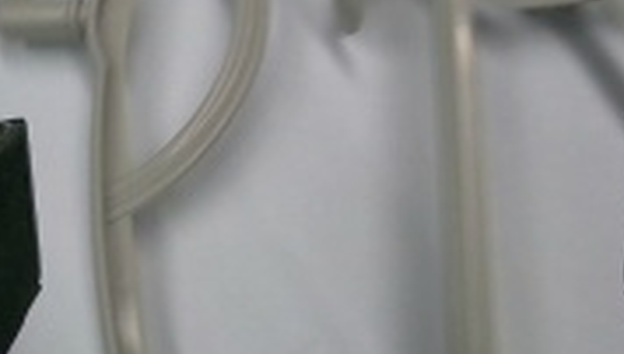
(1) For my depth test, please say which of the surface at 478,338 and the surface at 524,22 is the farther object.
Solution: The surface at 524,22.
(2) Estimate the camera's range to the surface at 450,212. Round it.
Solution: 21 cm.
(3) Less than 10 cm between the lens and the surface at 324,145? Reply YES or NO.
Solution: NO.
(4) How far away from the viewer does the surface at 471,310 sit? Round it.
Solution: 20 cm.
(5) If I drew a straight line from the surface at 478,338 to the surface at 439,85, how long would it be? Round it.
Solution: 7 cm.
